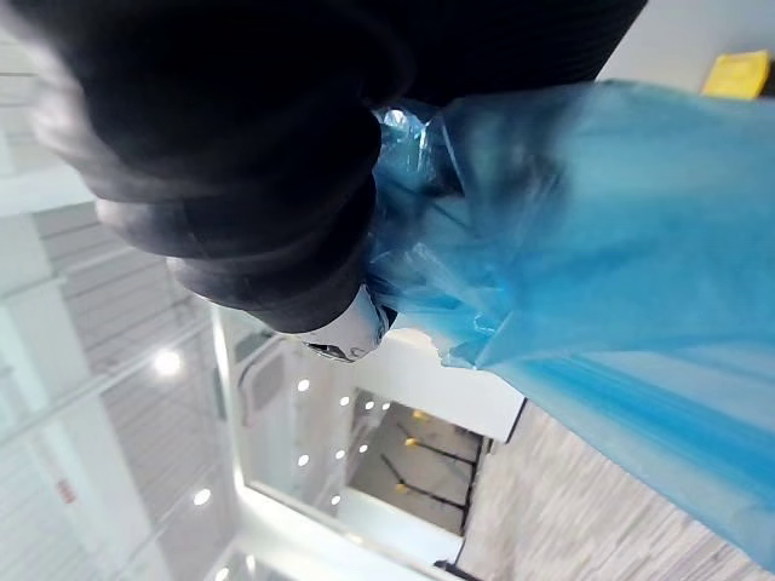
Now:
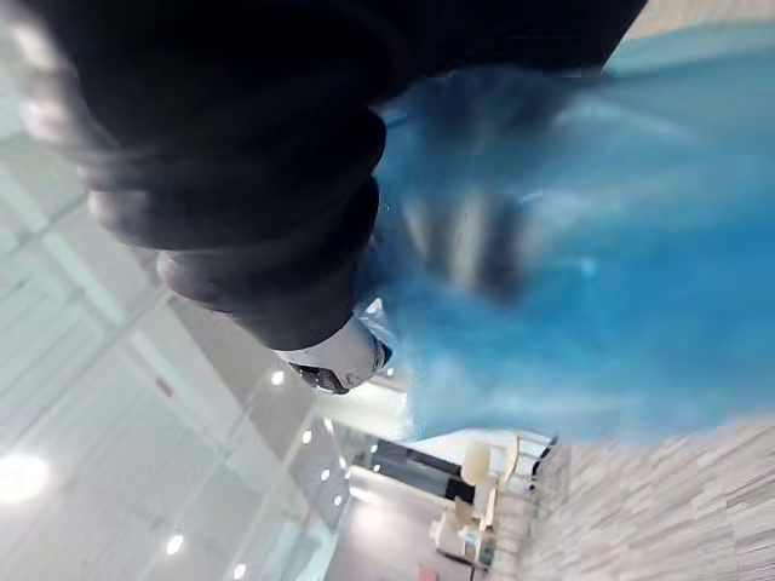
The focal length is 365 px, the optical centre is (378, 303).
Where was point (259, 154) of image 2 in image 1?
on the gripper
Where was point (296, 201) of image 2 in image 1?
on the gripper
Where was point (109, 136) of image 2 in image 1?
on the gripper
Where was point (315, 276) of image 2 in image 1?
on the gripper
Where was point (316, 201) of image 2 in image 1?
on the gripper
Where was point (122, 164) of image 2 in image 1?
on the gripper
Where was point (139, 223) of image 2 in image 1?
on the gripper
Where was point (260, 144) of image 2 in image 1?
on the gripper
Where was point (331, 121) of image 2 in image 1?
on the gripper
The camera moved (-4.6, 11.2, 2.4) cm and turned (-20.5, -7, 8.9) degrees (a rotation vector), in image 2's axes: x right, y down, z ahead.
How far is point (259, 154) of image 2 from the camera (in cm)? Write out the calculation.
In image 1: it moves with the camera, so can't triangulate
Estimated depth: about 6.4 cm
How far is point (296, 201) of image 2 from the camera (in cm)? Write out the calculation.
In image 1: it moves with the camera, so can't triangulate
Estimated depth: about 7.4 cm
